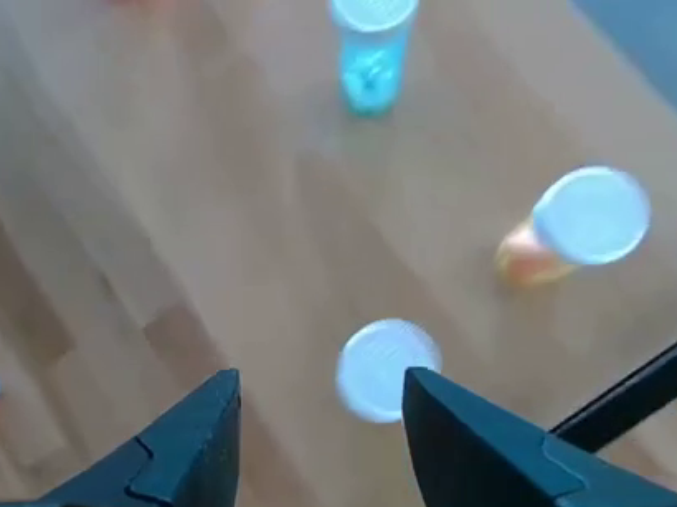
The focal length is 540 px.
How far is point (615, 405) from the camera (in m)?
0.16
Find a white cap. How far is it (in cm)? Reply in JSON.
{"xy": [593, 207], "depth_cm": 14.2}
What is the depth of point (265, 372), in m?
0.21
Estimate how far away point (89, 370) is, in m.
0.37
